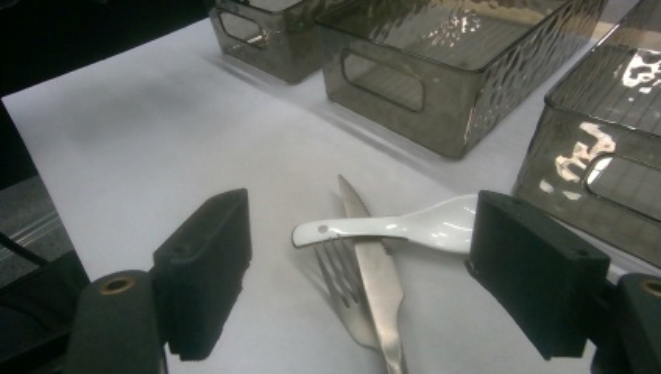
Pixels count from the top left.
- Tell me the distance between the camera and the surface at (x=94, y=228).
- roughly 255 mm
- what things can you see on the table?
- a knife, a fork, a spoon and three bins
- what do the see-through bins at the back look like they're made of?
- tinted clear plastic
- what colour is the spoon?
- the spoon is white.
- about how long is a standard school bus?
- a full-size school bus is usually around 11 to 12 metres long.
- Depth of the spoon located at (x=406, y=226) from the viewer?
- roughly 207 mm
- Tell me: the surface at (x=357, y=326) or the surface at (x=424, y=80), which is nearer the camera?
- the surface at (x=357, y=326)
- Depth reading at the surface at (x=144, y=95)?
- roughly 385 mm
